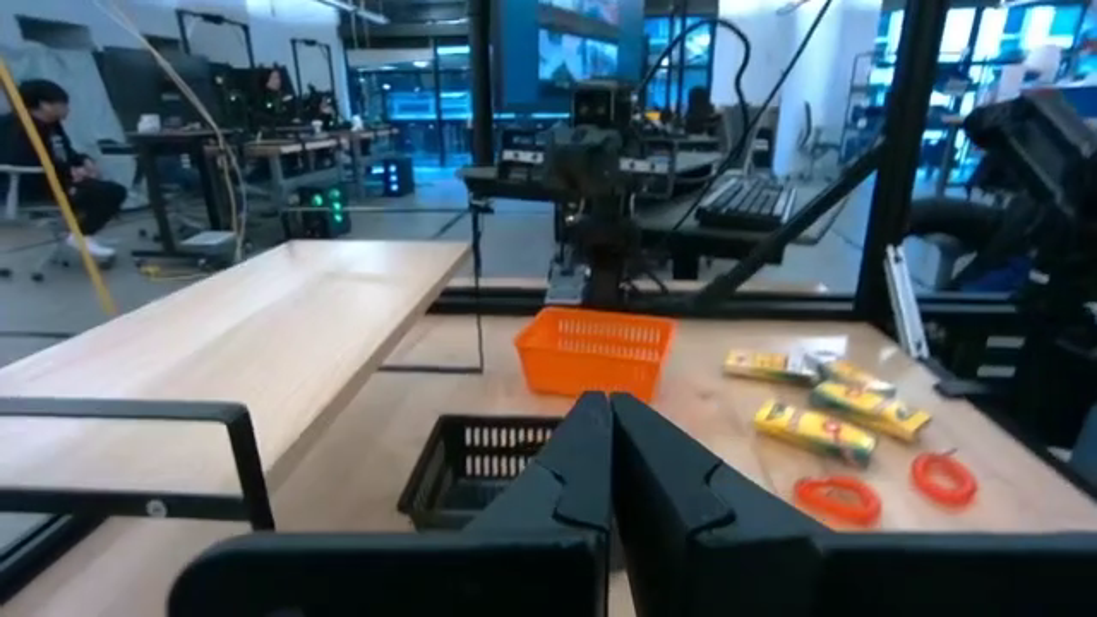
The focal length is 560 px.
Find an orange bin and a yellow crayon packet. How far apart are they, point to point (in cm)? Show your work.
Orange bin: pixel (573, 365), depth ≈ 56.0 cm
Yellow crayon packet: pixel (801, 427), depth ≈ 48.1 cm
Difference in the image plane ≈ 20.1 cm
Depth difference = 56.0 - 48.1 = 7.9 cm
Distance = √(difference in the image plane² + depth difference²) = √(20.1² + 7.9²) = 21.6 cm
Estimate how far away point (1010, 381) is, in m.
0.778
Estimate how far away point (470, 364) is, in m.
0.650
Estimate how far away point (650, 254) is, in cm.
105.9
